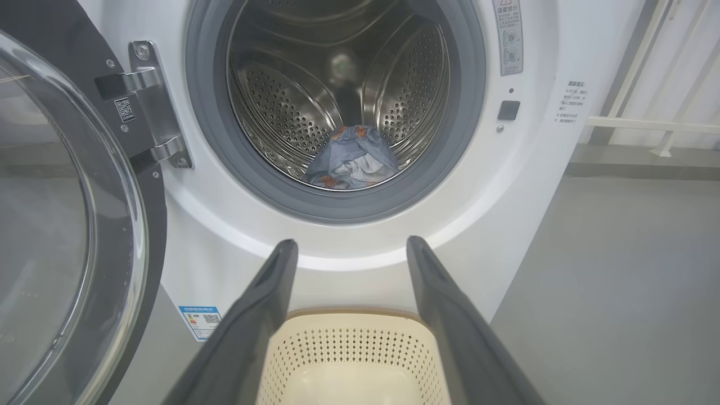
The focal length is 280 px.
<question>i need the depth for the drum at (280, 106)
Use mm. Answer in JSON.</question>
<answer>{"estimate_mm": 604}</answer>
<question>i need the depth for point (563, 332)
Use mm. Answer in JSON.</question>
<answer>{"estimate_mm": 555}</answer>
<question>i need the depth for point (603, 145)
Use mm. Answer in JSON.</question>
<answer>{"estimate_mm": 1338}</answer>
